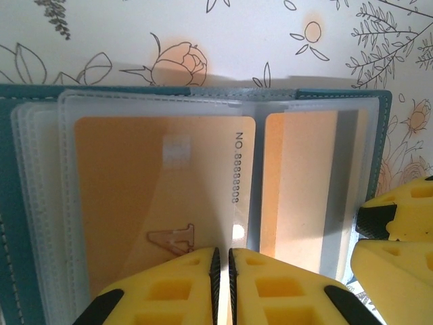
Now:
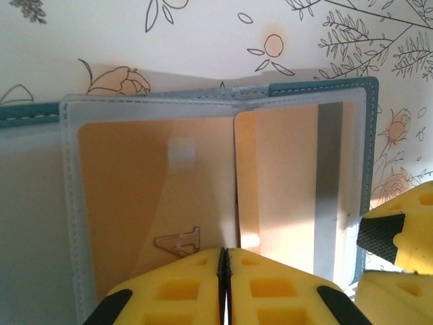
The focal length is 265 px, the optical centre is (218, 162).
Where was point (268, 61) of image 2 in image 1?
[307, 46]
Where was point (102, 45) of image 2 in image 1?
[170, 21]
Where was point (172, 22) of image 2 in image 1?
[228, 5]
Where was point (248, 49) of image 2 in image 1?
[291, 34]
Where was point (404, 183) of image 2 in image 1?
[422, 171]
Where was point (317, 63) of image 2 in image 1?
[349, 51]
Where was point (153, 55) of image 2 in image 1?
[211, 34]
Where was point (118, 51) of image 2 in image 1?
[182, 28]
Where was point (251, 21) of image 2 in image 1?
[294, 8]
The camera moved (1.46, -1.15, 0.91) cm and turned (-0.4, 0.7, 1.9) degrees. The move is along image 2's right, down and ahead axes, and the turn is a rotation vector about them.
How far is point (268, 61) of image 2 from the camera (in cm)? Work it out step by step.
Match in image 1: (307, 46)
Lens distortion: small
Corrected for the turn = (307, 46) rotated by (0.4, -0.7, -1.9) degrees = (300, 41)
Shift in x = 300 - 268 = 32 px
Pixels from centre = 300 - 218 = 82 px
Depth = (focal length * move right - pixels from centre * move ahead) / shift = (265 * 1.46 - 82 * 0.91) / 32 = (386.9 - 74.62) / 32 = 312.28 / 32 = 9.8 cm
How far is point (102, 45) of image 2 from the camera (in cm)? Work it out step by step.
Match in image 1: (170, 21)
Lens distortion: small
Corrected for the turn = (170, 21) rotated by (0.4, -0.7, -1.9) degrees = (162, 20)
Shift in x = 162 - 102 = 60 px
Pixels from centre = 162 - 218 = -56 px
Depth = (focal length * move right - pixels from centre * move ahead) / shift = (265 * 1.46 - (-56) * 0.91) / 60 = (386.9 - (-50.96)) / 60 = 437.86 / 60 = 7.3 cm
